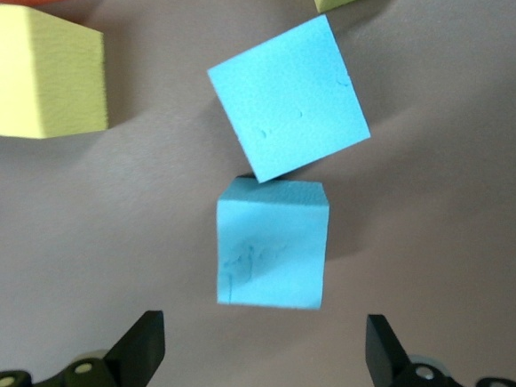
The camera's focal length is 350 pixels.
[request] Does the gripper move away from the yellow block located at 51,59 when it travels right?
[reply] yes
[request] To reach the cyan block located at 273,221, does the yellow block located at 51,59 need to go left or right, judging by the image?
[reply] right
